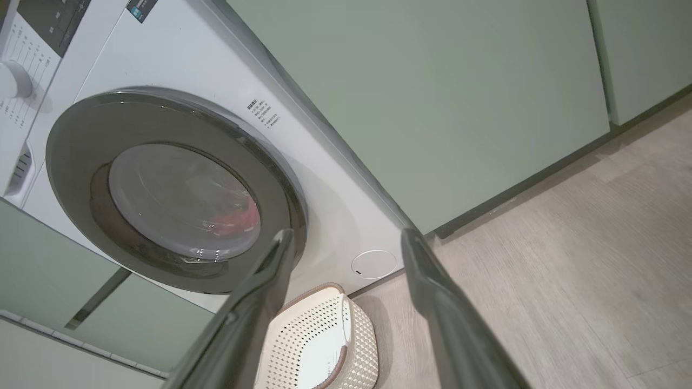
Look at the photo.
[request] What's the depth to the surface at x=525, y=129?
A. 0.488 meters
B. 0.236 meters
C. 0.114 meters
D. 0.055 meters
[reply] A
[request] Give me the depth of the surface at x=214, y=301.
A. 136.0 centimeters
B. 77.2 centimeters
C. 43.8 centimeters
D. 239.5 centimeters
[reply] B
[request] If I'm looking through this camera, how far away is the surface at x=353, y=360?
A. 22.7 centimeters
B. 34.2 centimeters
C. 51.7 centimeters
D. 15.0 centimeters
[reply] C
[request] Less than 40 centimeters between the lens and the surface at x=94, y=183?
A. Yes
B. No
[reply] B
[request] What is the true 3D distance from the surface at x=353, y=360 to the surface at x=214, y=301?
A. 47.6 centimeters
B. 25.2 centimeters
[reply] A
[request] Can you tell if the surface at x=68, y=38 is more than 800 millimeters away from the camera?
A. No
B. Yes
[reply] A
